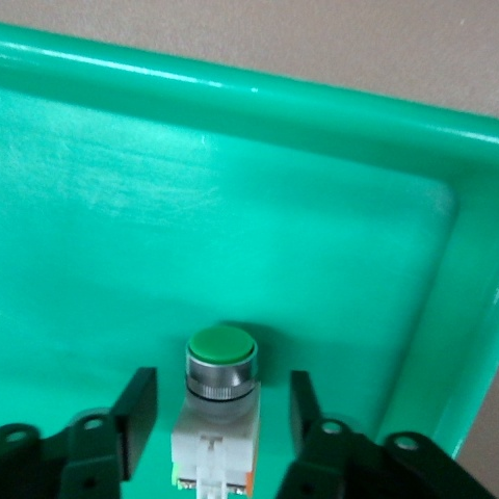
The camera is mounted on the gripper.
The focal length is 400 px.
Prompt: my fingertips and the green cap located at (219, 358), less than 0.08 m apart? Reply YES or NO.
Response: YES.

